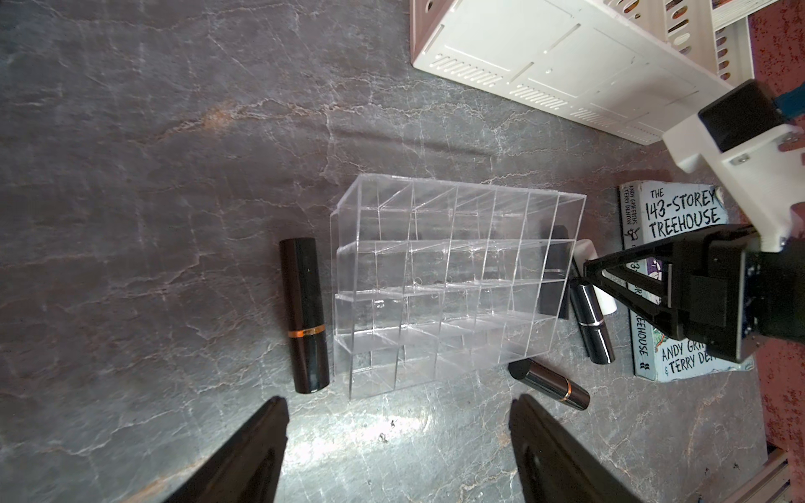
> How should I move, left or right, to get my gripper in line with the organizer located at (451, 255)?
right
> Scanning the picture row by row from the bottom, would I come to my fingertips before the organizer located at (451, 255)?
yes
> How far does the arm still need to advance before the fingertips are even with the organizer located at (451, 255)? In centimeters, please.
12.8 cm
